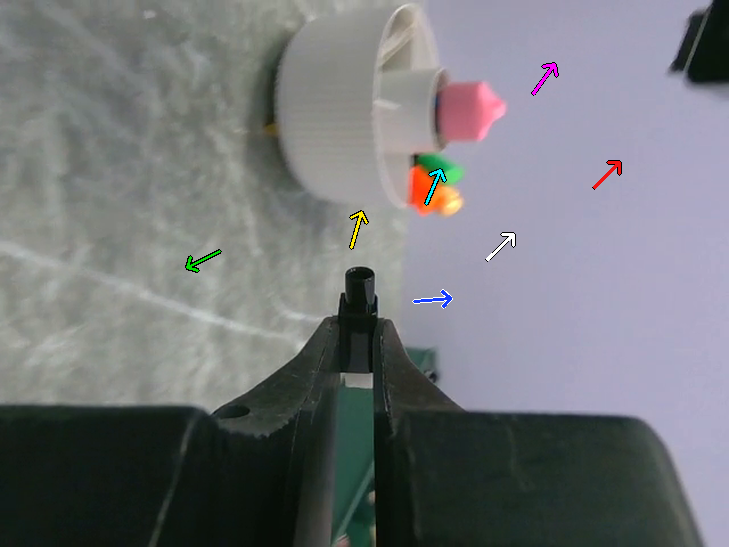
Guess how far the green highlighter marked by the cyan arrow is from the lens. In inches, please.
14.3 inches
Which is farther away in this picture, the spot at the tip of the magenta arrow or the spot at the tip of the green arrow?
the spot at the tip of the magenta arrow
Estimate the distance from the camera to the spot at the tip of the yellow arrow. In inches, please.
20.1 inches
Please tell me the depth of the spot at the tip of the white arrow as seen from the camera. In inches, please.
23.9 inches
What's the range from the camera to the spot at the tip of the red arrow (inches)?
21.8 inches
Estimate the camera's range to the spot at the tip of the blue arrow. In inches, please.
25.4 inches
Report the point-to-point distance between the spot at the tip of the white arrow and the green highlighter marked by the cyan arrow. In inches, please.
11.0 inches
